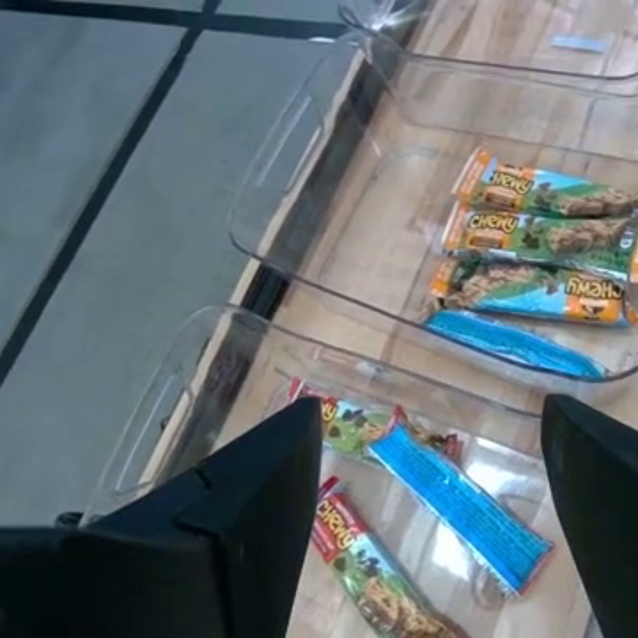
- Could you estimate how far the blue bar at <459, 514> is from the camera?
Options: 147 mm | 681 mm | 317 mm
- 317 mm
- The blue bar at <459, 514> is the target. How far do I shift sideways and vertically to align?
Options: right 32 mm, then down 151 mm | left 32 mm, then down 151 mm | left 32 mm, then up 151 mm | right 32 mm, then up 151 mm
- right 32 mm, then down 151 mm
